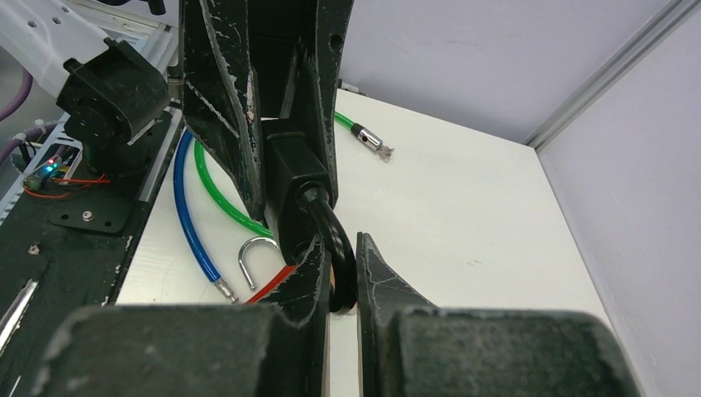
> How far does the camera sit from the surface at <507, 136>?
about 86.3 centimeters
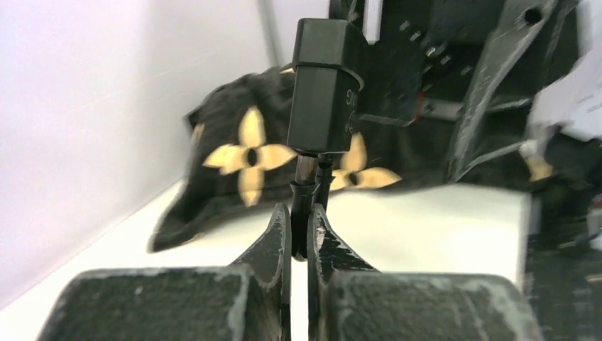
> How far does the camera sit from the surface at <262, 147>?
about 55.0 centimeters
